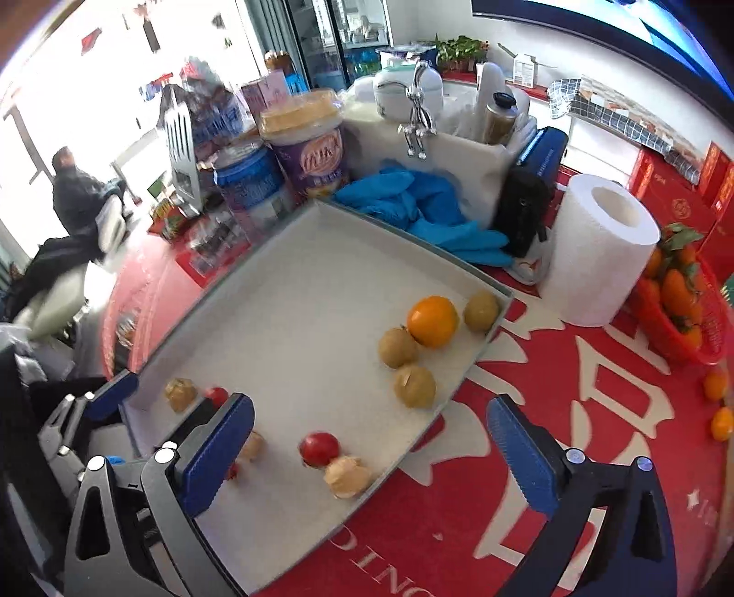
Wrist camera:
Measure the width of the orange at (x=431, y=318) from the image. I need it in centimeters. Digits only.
3.5
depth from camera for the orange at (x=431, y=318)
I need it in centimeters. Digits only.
18.1
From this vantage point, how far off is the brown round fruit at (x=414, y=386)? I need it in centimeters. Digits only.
16.8
